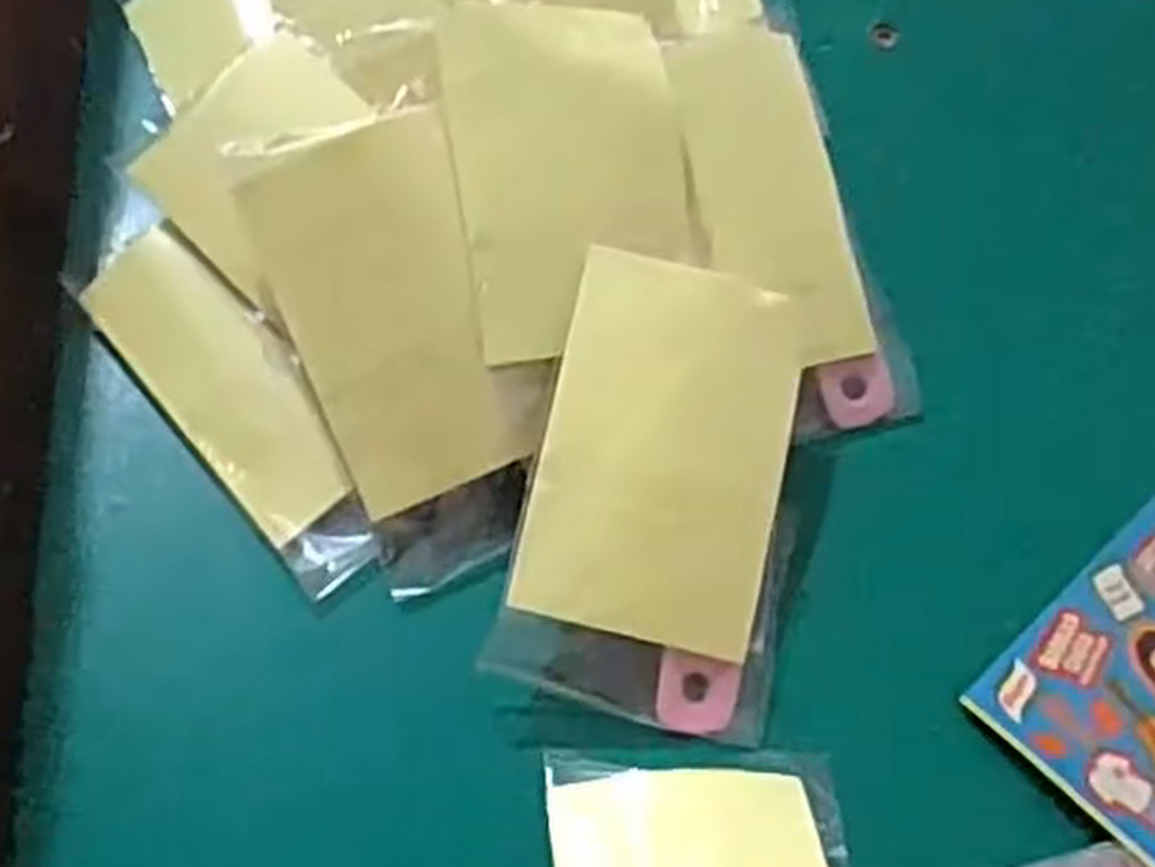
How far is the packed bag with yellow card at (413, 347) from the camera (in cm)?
32.4
